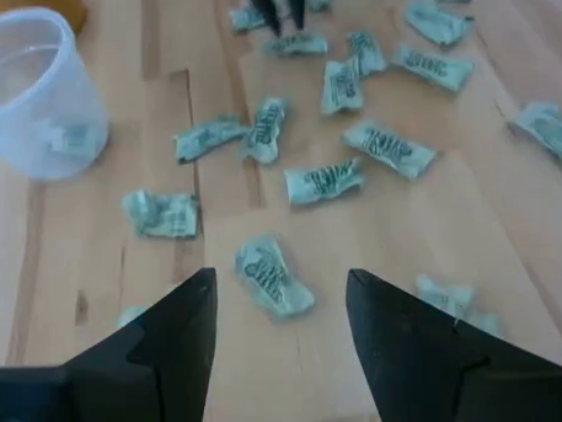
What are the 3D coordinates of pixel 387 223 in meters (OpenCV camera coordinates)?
(0.064, 0.008, 0.245)

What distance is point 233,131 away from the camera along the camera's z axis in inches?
11.32

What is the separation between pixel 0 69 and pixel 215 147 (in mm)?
172

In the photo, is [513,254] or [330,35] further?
[330,35]

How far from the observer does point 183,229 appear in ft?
0.841

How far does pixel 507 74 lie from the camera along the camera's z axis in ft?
0.960

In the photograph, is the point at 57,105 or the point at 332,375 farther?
the point at 57,105

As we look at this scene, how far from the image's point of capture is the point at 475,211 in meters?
0.243

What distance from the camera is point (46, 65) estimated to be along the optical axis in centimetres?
29.1

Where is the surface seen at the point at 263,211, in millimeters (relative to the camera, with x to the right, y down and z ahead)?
(-12, 0, 260)

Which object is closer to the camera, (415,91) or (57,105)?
(57,105)

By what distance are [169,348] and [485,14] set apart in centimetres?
36.4

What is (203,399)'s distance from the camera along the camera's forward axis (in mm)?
87

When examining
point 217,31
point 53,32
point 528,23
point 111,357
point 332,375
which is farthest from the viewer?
point 217,31

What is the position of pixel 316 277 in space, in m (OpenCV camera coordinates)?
(0.020, 0.039, 0.233)

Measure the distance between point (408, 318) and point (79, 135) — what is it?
27.0cm

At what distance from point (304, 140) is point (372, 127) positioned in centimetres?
4.6

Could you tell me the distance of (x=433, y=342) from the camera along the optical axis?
68mm

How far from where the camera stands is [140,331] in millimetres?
67

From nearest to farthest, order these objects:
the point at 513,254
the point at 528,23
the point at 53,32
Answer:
1. the point at 513,254
2. the point at 53,32
3. the point at 528,23

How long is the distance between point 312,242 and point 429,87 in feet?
0.482

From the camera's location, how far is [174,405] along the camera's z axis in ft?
0.208

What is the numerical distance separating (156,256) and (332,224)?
114mm
